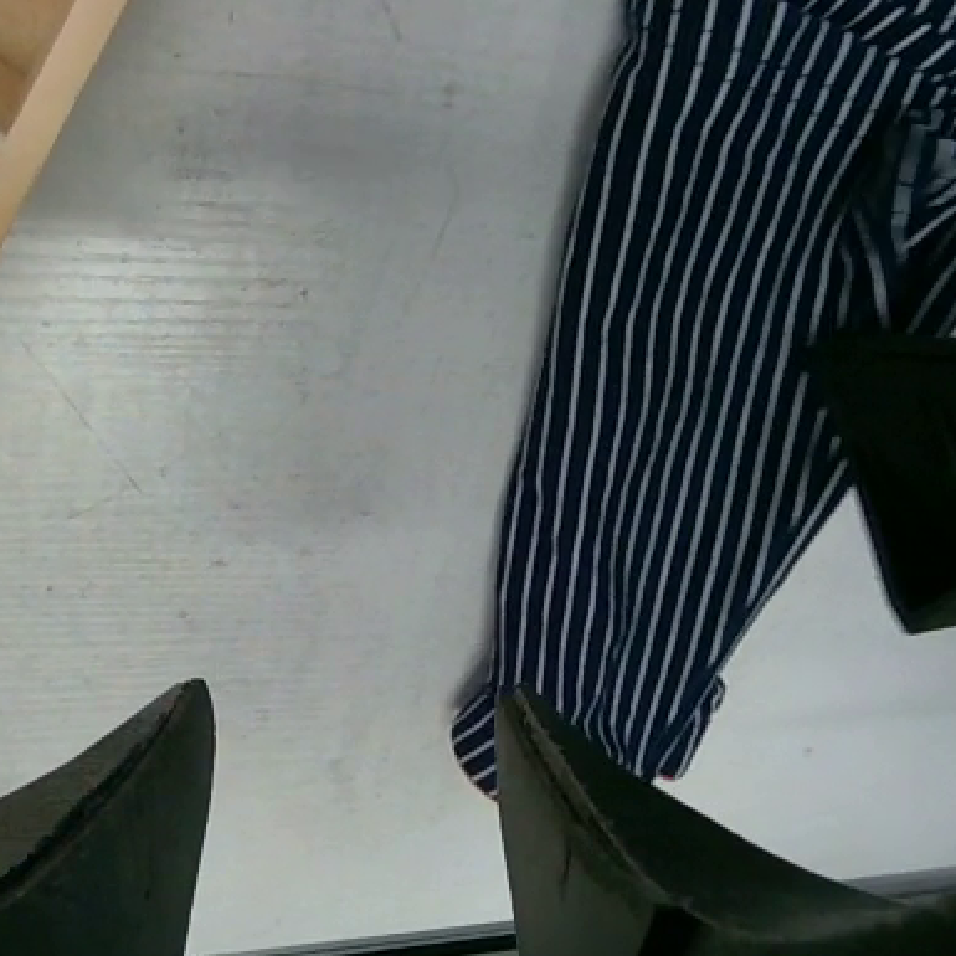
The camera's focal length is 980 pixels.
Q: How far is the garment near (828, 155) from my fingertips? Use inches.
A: It's 7.1 inches.
